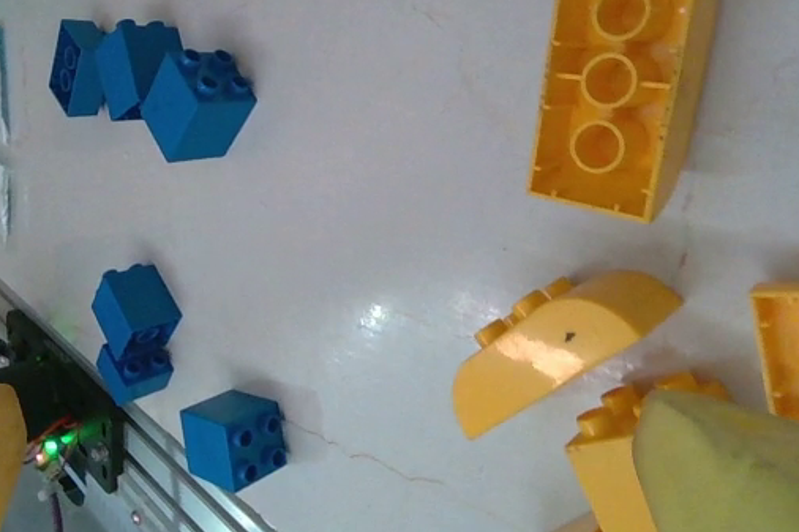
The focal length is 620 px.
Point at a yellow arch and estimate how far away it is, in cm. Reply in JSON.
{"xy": [561, 344], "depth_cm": 15.5}
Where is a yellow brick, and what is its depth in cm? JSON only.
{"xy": [622, 78], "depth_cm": 15.1}
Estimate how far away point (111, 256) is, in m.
0.403
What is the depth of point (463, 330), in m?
0.213
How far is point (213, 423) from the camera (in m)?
0.280
